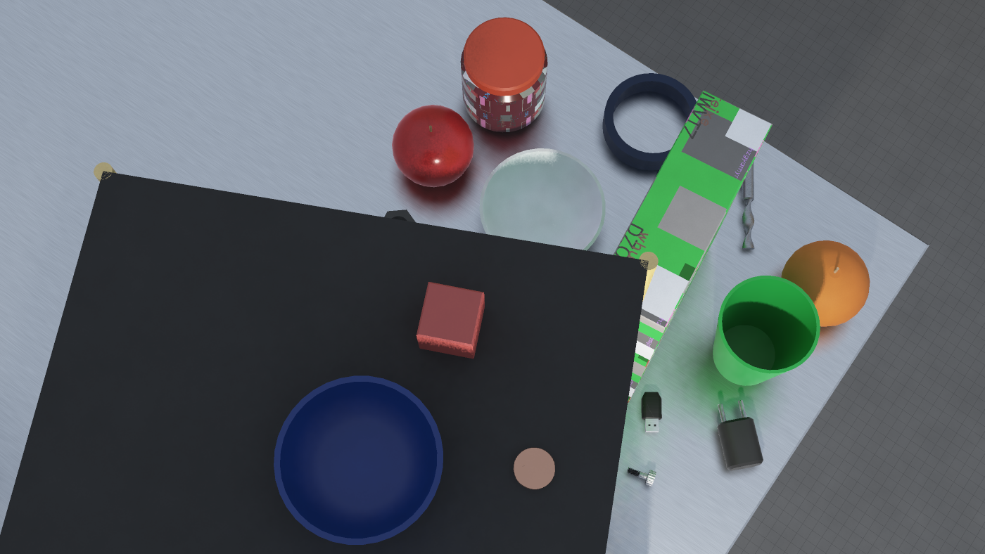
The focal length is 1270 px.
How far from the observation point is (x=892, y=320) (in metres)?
1.921

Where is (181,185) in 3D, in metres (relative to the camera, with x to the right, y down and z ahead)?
(-0.169, -0.049, 0.689)

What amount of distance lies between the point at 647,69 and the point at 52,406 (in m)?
0.774

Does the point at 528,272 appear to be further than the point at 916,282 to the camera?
No

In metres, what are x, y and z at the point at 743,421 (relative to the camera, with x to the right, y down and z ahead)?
(0.226, 0.130, 1.141)

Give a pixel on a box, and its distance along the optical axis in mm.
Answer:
(688, 210), 915 mm

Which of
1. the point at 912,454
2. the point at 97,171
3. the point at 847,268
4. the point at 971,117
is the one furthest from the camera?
the point at 971,117

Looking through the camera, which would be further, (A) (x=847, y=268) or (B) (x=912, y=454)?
(B) (x=912, y=454)

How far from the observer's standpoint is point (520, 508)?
0.638 m

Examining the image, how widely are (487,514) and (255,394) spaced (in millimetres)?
135

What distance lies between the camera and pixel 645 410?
1161 mm

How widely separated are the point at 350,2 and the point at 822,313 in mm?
563

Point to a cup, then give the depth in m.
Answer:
[764, 330], 1.183 m

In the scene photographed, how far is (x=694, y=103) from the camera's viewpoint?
1.233m

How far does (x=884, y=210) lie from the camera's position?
6.471 ft

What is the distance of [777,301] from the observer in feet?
3.693

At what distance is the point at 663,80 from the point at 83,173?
0.574 metres

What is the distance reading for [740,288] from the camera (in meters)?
1.093

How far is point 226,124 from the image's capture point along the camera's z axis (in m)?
1.256
